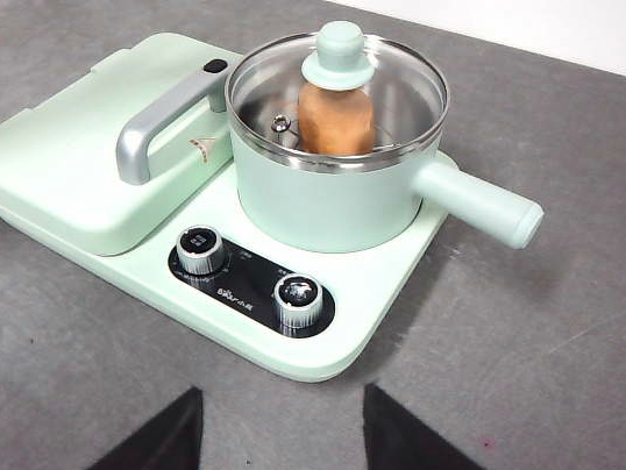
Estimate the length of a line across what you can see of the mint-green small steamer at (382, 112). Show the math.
Physical size ≈ 15.4 cm
Edges: (381, 39), (386, 240)
Size in pixels = sqrt((386 - 381)^2 + (240 - 39)^2) = 201 px
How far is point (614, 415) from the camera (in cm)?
36.6
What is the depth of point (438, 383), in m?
0.384
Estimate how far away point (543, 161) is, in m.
0.534
